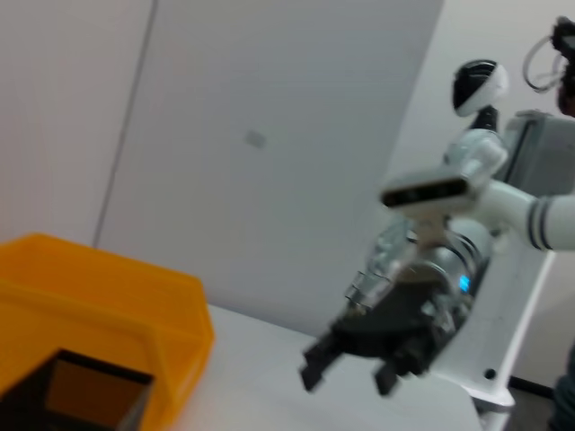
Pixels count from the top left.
**How do pixel (353, 232) and pixel (511, 113) compare, which is closer to the camera? Format: JSON**
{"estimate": "pixel (353, 232)"}

**How do pixel (475, 145) and pixel (14, 400) compare, which is closer to the camera? Format: JSON**
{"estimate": "pixel (14, 400)"}

**How do pixel (15, 26) and pixel (373, 120) compare, which is closer to the camera? Format: JSON**
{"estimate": "pixel (15, 26)"}

